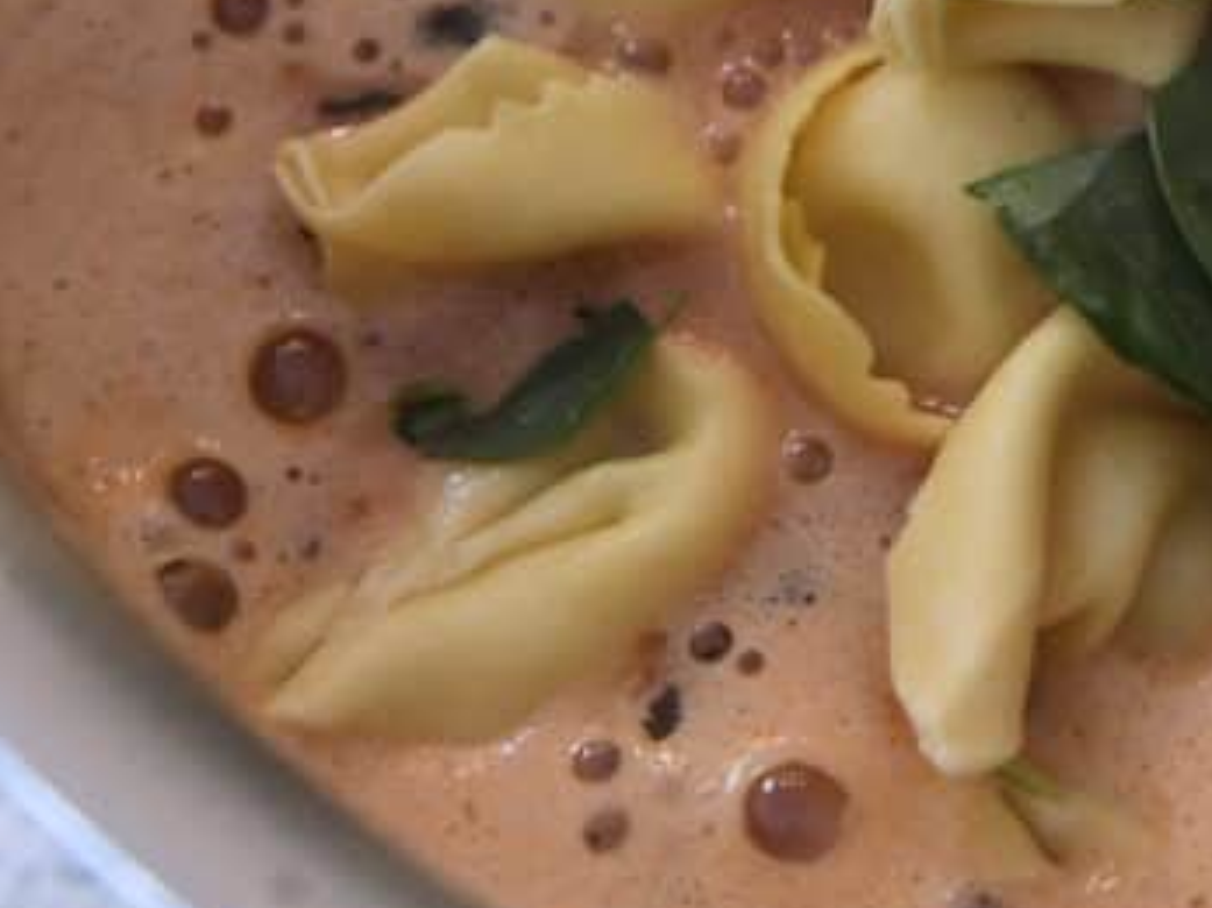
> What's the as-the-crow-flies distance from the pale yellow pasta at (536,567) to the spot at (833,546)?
0.020 metres
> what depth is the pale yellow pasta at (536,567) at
0.355 metres
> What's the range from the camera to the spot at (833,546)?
0.362 metres
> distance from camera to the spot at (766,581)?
0.361 metres
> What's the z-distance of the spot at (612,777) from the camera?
0.354 metres
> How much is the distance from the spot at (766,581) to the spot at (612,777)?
0.016 metres
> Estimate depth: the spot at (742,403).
0.364 metres
